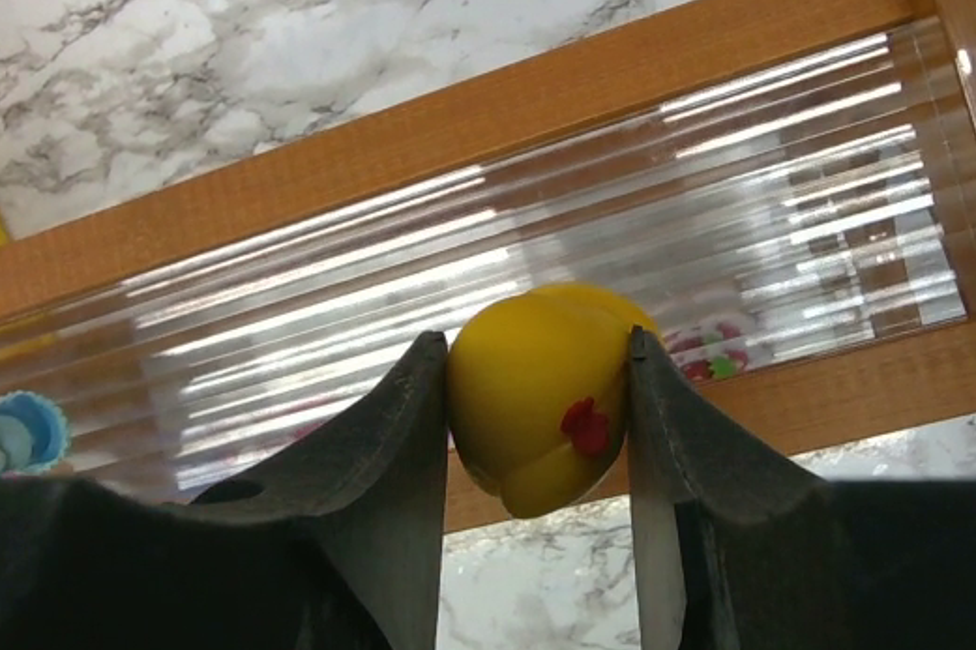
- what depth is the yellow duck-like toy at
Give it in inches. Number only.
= 4.9
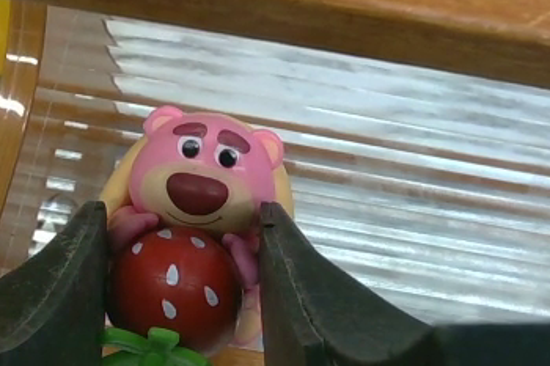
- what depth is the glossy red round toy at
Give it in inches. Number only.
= 5.1
